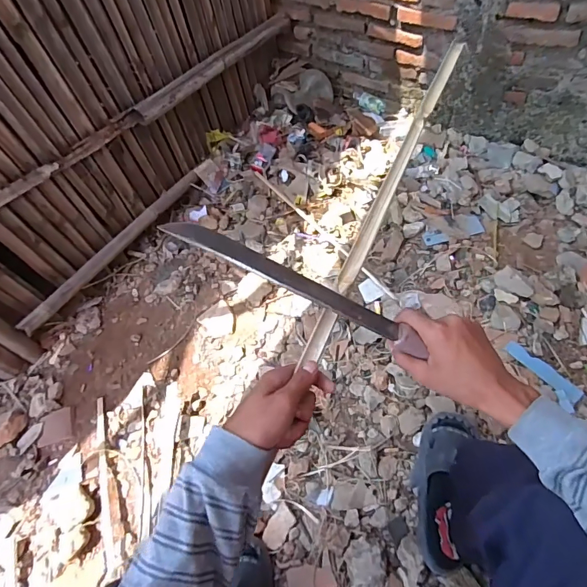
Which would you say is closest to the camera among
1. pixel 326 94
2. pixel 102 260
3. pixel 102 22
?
pixel 102 22

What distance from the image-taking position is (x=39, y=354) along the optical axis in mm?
1290

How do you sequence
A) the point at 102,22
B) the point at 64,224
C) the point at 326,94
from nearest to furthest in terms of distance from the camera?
1. the point at 102,22
2. the point at 64,224
3. the point at 326,94

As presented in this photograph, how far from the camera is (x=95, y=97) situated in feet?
3.746

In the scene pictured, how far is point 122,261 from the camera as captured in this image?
141.6 centimetres

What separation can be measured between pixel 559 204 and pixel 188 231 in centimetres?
138.0

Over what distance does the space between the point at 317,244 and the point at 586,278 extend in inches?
31.81

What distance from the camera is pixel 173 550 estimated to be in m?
0.351

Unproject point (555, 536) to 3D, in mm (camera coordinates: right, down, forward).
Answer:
(264, 242, 401)

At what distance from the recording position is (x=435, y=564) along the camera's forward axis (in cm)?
82.1

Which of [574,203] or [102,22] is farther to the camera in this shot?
[574,203]

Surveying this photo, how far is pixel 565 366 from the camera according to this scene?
103.6 cm

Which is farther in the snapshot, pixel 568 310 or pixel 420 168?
pixel 420 168

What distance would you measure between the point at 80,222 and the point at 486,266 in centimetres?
126.2

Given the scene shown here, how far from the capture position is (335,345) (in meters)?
1.130

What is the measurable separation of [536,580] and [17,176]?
51.20 inches

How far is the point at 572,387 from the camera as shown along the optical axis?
3.160 ft

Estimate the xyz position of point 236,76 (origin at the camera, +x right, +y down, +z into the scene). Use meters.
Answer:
(-0.226, -0.877, 1.575)

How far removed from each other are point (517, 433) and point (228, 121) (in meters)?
1.563

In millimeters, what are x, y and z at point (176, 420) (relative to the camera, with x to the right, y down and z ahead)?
(-301, 325, 1086)

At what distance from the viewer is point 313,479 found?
960 mm

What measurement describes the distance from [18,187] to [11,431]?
64.4 centimetres
